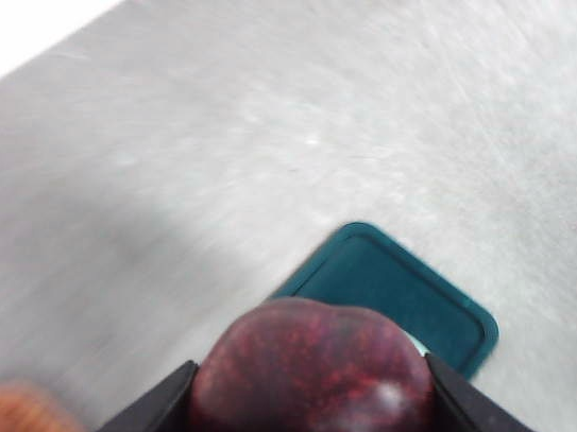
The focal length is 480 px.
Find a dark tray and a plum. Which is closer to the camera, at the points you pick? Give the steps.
Dark tray: pixel (389, 280), depth ~ 41.1 cm
Plum: pixel (314, 408), depth ~ 8.8 cm
Compare the depths: 8.8 < 41.1
Closer: plum
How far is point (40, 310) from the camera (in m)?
0.383
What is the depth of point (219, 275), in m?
0.405
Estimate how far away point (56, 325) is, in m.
0.379
